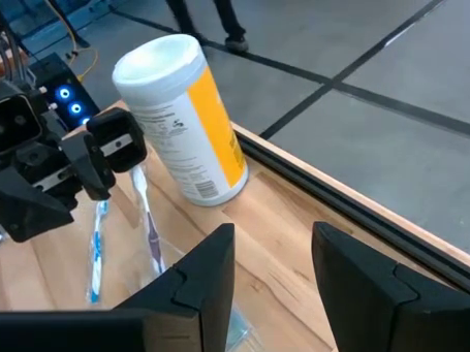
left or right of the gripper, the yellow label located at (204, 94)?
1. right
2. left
2
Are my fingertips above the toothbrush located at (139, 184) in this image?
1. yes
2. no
2
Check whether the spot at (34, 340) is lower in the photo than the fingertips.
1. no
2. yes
2
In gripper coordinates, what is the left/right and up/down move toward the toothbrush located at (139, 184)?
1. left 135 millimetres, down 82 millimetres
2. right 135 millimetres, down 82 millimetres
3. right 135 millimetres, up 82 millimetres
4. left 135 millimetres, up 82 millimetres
1
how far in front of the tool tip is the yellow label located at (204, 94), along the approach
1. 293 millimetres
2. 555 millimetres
1
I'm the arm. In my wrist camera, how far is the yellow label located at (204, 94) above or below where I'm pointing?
Up 16 millimetres.
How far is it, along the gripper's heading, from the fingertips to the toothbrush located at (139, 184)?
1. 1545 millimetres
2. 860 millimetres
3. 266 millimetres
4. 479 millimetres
3
